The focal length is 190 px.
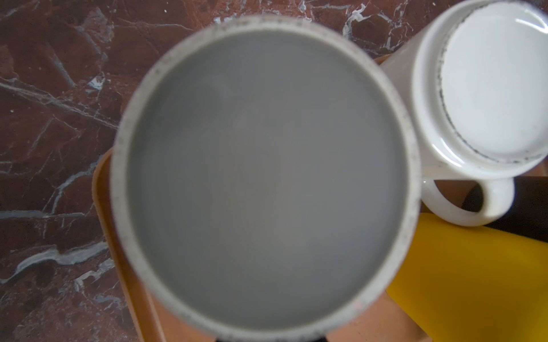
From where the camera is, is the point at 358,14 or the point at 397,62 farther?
the point at 358,14

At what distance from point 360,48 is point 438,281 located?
173 millimetres

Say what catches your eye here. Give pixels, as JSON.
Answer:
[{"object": "grey mug", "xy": [267, 177]}]

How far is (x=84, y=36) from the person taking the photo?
15.3 cm

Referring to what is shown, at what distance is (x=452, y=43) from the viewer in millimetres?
84

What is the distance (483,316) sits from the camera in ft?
0.296

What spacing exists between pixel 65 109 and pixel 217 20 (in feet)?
0.456

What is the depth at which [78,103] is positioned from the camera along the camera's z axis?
153 mm

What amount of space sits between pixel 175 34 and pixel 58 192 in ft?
0.497

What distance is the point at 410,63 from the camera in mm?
93

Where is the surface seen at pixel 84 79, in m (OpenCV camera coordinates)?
(-0.151, -0.068, 0.153)

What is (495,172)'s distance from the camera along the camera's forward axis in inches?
3.59

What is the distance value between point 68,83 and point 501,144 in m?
0.281

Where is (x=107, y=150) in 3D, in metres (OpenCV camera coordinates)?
(-0.133, -0.015, 0.155)

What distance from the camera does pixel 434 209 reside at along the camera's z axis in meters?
0.143

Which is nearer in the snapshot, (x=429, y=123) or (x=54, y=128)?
(x=429, y=123)

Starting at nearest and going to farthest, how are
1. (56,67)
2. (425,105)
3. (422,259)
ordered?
(425,105)
(422,259)
(56,67)

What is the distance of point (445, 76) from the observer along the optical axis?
84mm
